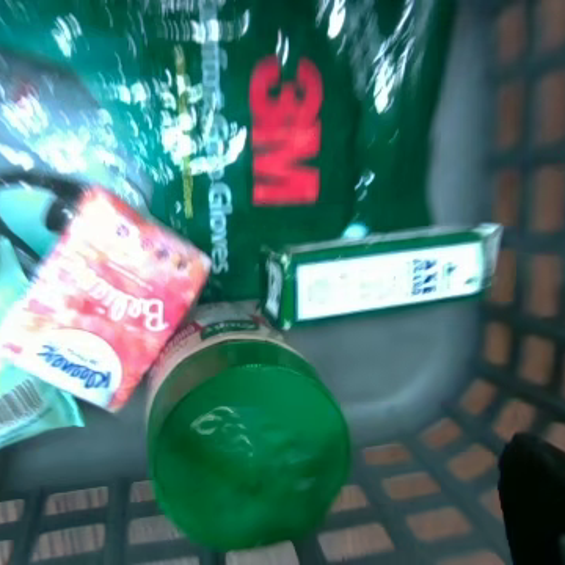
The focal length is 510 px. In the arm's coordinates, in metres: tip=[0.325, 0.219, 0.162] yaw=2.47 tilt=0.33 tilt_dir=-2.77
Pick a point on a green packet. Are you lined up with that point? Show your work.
Green packet: pixel (331, 280)
Where the gripper would land: (212, 382)
Offset right in the picture ≈ 0.055 m
Offset up in the picture ≈ 0.016 m
Picture right, in the arm's axes = (cos(yaw), sin(yaw)) = (cos(2.47), sin(2.47)) = (-0.783, 0.622)
Picture up, in the arm's axes = (-sin(yaw), cos(yaw)) = (-0.622, -0.783)
Move = offset right × picture right + offset up × picture up = 0.055 × (-0.783, 0.622) + 0.016 × (-0.622, -0.783) = (-0.053, 0.022) m
Target = tip + move = (0.325, 0.219) + (-0.053, 0.022) = (0.272, 0.241) m
Length of the move = √((-0.053)² + 0.022²) = 0.057 m
Lined up (within 0.02 m)? 0.057 ≥ 0.02, so no
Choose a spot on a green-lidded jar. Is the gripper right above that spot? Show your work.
Green-lidded jar: pixel (273, 499)
Where the gripper would land: (212, 382)
Offset right in the picture ≈ 0.016 m
Offset up in the picture ≈ -0.035 m
Picture right, in the arm's axes = (cos(yaw), sin(yaw)) = (cos(2.47), sin(2.47)) = (-0.783, 0.622)
Picture up, in the arm's axes = (-sin(yaw), cos(yaw)) = (-0.622, -0.783)
Move = offset right × picture right + offset up × picture up = 0.016 × (-0.783, 0.622) + (-0.035) × (-0.622, -0.783) = (0.009, 0.037) m
Target = tip + move = (0.325, 0.219) + (0.009, 0.037) = (0.334, 0.256) m
Length of the move = √(0.009² + 0.037²) = 0.038 m
Lined up (within 0.02 m)? 0.038 ≥ 0.02, so no
